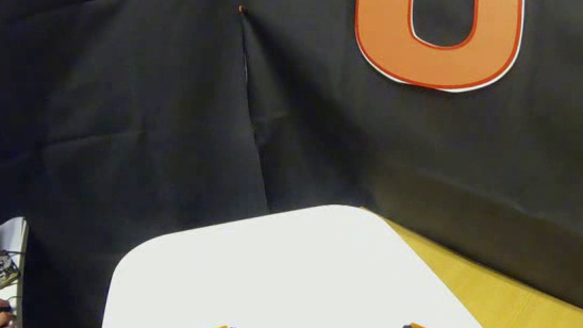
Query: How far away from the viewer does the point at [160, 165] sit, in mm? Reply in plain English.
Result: The photo places the point at [160, 165] at a depth of 718 millimeters.
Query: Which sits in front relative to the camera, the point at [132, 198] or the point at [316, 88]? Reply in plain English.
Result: Comparing how far the point at [132, 198] and the point at [316, 88] are from the camera, the nearer is the point at [316, 88].
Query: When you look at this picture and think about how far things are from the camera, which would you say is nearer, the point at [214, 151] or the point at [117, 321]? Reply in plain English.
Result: Measured from the camera, the closer of the point at [214, 151] and the point at [117, 321] is the point at [117, 321].
